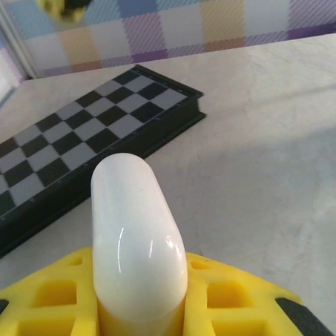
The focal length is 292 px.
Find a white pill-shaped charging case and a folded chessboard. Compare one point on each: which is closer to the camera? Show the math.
White pill-shaped charging case: at (135, 240), depth ≈ 6.1 cm
Folded chessboard: at (77, 154), depth ≈ 40.0 cm
Comparison: 6.1 < 40.0
Closer to the camera: white pill-shaped charging case
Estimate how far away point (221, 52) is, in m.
0.584
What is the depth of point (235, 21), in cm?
61.8
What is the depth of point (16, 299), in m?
0.062
